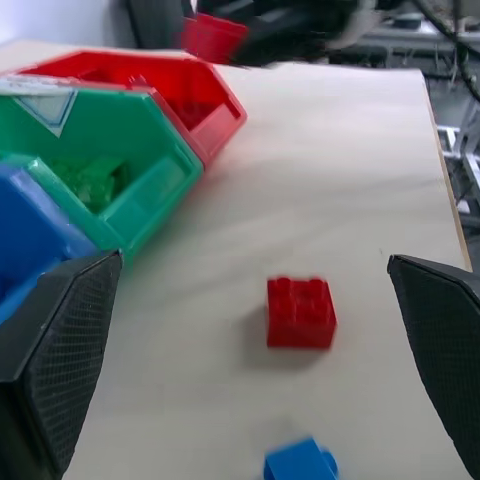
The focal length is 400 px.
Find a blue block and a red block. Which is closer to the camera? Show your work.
Blue block: at (301, 466), depth ≈ 13.5 cm
Red block: at (301, 311), depth ≈ 19.3 cm
Compare the depths: 13.5 < 19.3
Closer to the camera: blue block
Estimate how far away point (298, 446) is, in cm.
14.0
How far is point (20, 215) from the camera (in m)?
0.175
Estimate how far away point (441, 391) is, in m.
0.077
